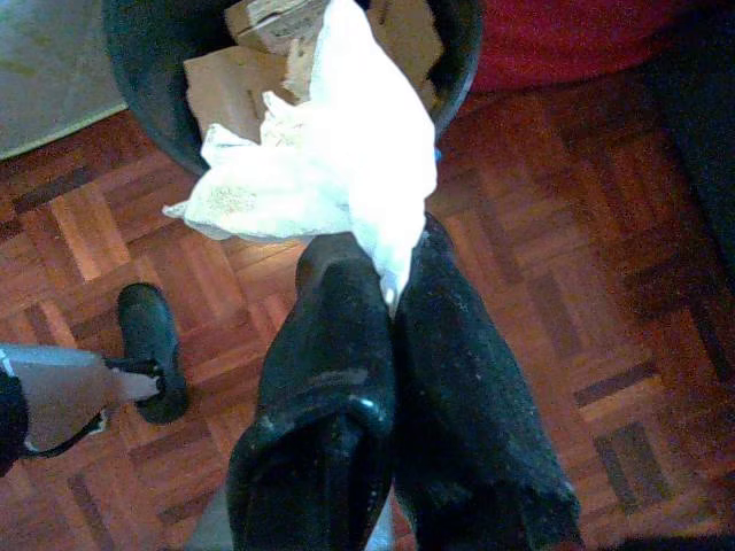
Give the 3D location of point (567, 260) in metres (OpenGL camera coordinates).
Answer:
(0.285, 0.018, -0.644)

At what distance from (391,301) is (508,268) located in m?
0.613

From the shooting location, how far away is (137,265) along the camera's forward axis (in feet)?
2.122

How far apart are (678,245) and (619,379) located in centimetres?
20.7

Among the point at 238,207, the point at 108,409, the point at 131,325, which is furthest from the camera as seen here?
the point at 131,325

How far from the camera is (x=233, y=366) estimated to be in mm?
656

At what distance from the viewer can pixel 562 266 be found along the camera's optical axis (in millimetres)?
645

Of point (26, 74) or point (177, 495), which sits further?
point (177, 495)

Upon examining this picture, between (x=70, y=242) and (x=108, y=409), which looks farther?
(x=70, y=242)

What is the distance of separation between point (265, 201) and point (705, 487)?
33.10 inches

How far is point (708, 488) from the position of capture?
2.183 feet

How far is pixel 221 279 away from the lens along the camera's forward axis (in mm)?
647

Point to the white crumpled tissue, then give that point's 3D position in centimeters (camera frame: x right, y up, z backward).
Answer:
(326, 149), at (-0.6, 2.1, -7.9)

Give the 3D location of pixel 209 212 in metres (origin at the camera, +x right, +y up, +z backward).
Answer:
(-0.030, 0.011, -0.088)

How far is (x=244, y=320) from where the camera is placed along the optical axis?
2.135ft

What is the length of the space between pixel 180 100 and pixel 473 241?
0.404 meters

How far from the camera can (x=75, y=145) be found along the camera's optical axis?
63.2 centimetres

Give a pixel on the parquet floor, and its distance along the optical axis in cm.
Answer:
[541, 287], 64.7 cm

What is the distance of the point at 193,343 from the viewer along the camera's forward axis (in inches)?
25.77
